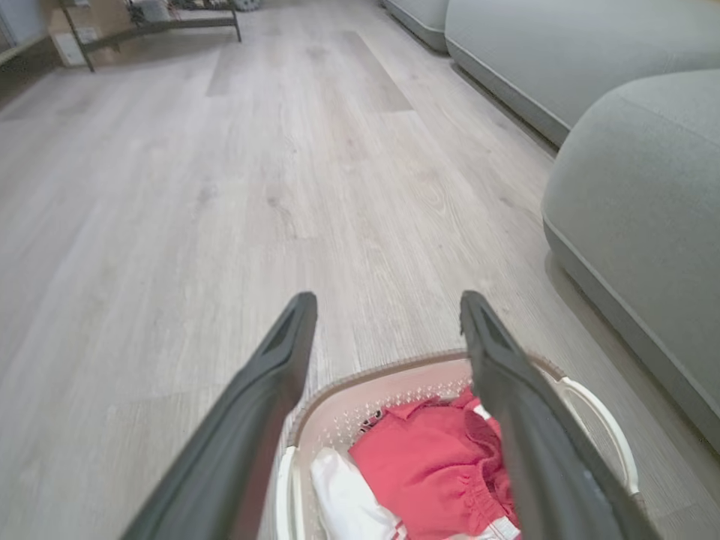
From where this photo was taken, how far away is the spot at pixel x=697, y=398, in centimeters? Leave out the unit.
39.2
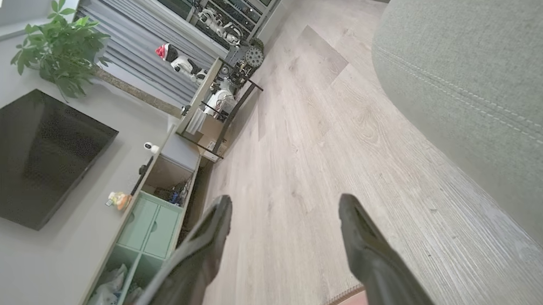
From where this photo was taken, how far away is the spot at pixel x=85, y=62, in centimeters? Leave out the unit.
321.3
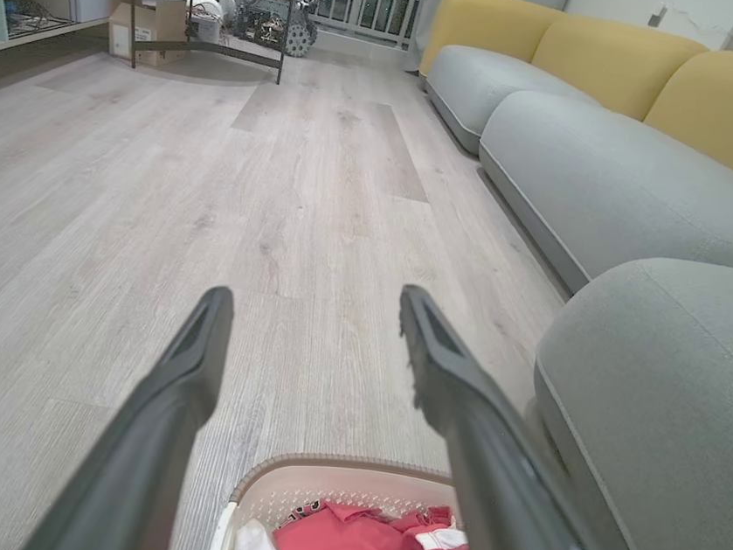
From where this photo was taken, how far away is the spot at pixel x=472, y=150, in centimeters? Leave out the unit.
200.5
